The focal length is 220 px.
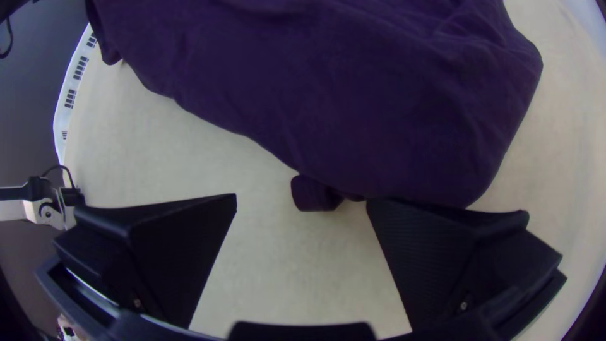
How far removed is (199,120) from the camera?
0.172 m

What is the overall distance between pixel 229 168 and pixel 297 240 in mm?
73

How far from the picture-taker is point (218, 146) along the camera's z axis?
0.163m

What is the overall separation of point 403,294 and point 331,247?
0.229 feet

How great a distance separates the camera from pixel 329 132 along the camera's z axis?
4.72 inches

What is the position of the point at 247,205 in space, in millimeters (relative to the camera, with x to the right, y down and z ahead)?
(-41, 45, 152)

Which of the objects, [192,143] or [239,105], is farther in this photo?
[192,143]

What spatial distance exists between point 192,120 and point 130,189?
131 mm

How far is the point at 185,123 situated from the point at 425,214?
0.630 ft

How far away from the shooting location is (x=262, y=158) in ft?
0.500

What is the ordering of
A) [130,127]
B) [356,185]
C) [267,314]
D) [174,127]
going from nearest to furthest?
[356,185], [267,314], [174,127], [130,127]

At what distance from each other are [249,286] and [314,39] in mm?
190

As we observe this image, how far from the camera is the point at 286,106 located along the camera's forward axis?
129mm

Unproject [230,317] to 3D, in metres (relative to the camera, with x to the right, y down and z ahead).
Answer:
(-0.069, 0.162, 0.146)

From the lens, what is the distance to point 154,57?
17.5 cm

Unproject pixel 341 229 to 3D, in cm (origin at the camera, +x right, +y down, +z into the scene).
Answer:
(2.5, 5.6, 13.3)

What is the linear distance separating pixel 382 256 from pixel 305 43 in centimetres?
15.0

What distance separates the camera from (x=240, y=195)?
6.06 inches

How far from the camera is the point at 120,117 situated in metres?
0.213

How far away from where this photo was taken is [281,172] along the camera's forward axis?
0.148 metres

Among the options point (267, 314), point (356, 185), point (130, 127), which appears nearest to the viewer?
point (356, 185)

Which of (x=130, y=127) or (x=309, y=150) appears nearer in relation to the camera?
(x=309, y=150)

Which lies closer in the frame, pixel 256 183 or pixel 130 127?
pixel 256 183
